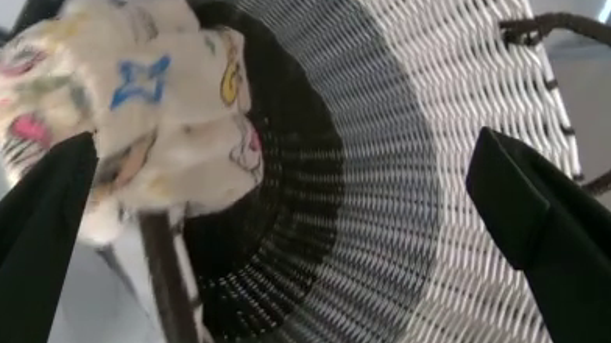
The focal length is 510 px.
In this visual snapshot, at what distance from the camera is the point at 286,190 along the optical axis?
695mm

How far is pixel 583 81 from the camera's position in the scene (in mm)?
1100

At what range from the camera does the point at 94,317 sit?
0.655 meters

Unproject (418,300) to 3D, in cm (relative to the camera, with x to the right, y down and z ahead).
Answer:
(11.0, 12.8, 52.2)

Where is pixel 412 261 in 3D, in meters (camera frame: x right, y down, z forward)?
(0.108, 0.093, 0.543)

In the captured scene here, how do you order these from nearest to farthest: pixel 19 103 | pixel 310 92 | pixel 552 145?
pixel 19 103 < pixel 552 145 < pixel 310 92

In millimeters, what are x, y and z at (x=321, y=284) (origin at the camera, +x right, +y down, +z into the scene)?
(17, 138, 630)

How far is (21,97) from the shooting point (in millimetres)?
189

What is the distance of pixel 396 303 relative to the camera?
1.769 feet

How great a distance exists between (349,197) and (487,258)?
19.7 centimetres

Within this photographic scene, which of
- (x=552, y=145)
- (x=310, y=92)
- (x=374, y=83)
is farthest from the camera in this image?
(x=310, y=92)

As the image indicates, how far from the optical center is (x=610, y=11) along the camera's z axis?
1.282 metres

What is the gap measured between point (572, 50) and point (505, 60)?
87.6 cm

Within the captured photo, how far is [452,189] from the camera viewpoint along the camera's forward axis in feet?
1.659

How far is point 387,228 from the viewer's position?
22.70 inches

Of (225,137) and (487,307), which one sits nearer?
(225,137)

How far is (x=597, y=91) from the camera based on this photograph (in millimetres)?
1071

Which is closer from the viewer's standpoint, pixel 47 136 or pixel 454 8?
pixel 47 136

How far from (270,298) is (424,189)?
253mm

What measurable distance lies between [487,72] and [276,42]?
25.6 centimetres

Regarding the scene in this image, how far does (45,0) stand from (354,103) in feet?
1.237

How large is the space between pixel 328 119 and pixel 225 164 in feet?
1.328

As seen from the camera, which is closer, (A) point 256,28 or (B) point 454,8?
(B) point 454,8
